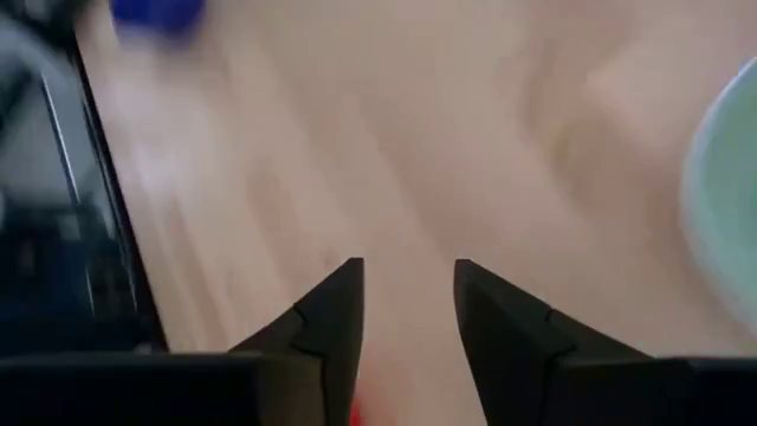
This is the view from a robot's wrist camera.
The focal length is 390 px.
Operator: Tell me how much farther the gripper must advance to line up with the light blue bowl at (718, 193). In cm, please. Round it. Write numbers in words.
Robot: eight centimetres
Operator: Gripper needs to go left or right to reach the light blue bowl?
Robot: right
